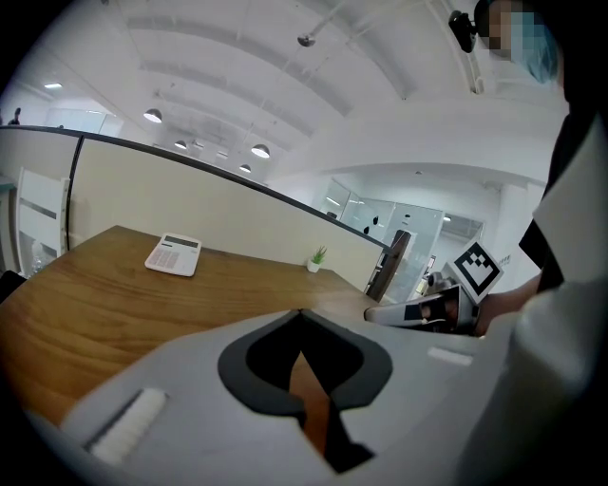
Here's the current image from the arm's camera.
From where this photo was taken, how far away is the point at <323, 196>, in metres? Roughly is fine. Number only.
3.70

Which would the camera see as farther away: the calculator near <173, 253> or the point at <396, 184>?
point at <396, 184>

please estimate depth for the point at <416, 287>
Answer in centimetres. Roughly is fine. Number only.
261

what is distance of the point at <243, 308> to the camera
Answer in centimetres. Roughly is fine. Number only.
27

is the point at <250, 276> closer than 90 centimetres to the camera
yes

